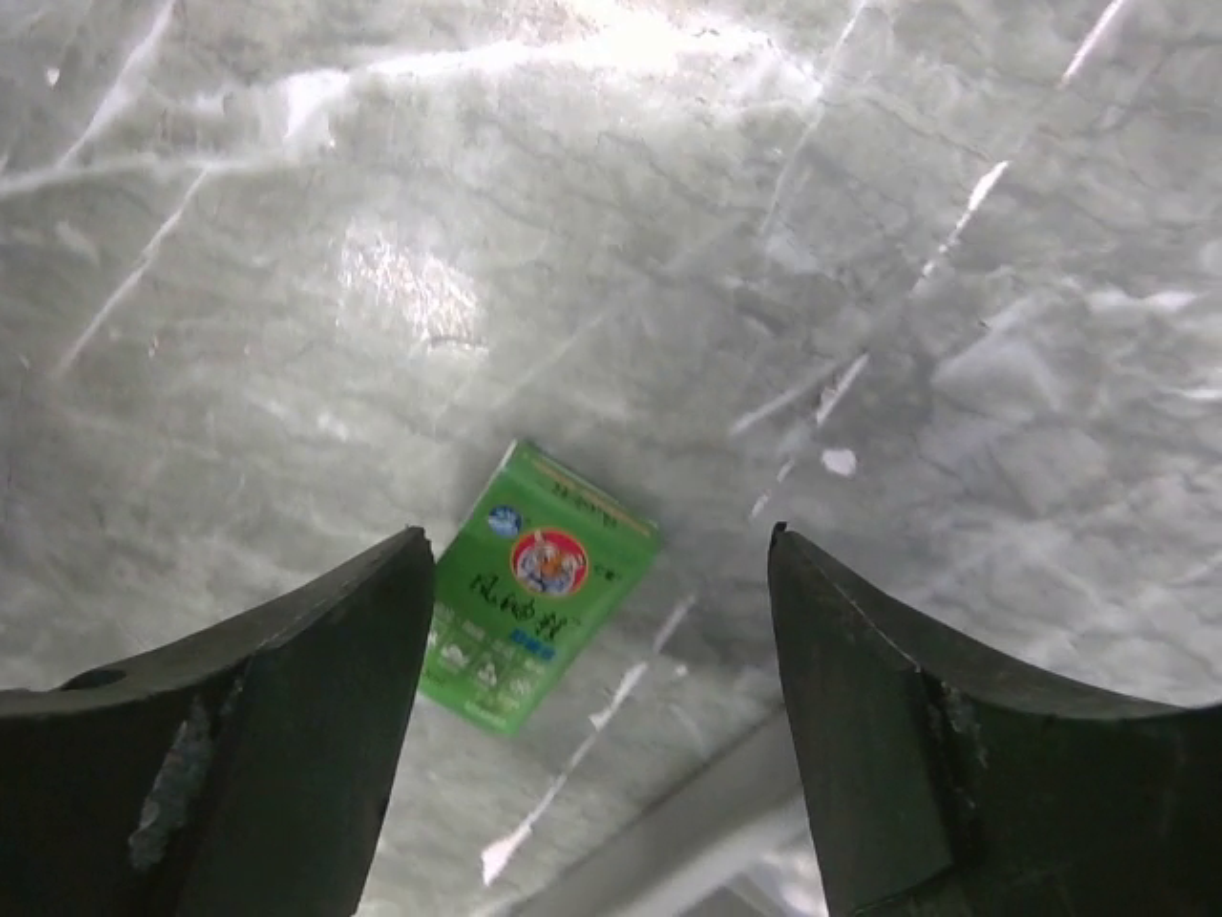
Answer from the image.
[request] Is the breadth of the green packet smaller than 6 cm? Yes or no?
[reply] yes
[request] length the green packet please
In cm, please.
[reply] 5.3 cm
